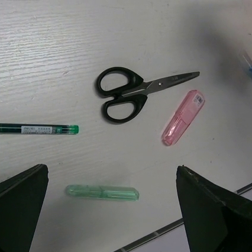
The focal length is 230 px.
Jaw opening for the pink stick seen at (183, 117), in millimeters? Something like 25 mm.
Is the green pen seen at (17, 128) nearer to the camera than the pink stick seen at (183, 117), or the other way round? That's the green pen.
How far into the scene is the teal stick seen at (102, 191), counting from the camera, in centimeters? Looks like 26.5 cm.
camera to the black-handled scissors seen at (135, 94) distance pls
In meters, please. I'd estimate 0.282 m.
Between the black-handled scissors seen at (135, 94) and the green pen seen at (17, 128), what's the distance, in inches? 5.5 in or so.
